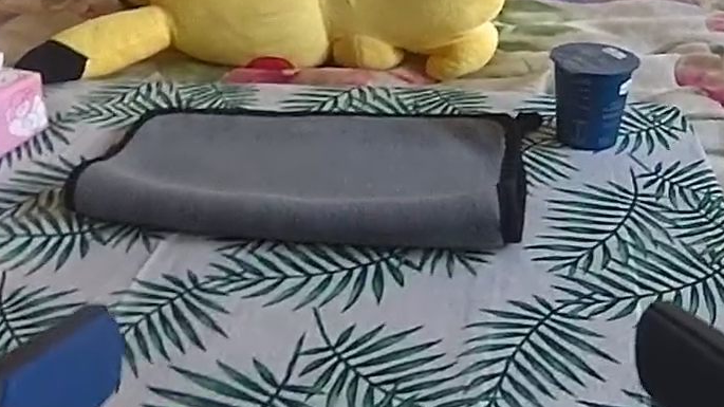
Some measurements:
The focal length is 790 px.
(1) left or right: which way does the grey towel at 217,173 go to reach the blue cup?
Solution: right
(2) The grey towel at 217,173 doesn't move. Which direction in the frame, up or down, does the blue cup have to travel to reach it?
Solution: down
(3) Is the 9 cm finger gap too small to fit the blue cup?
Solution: no
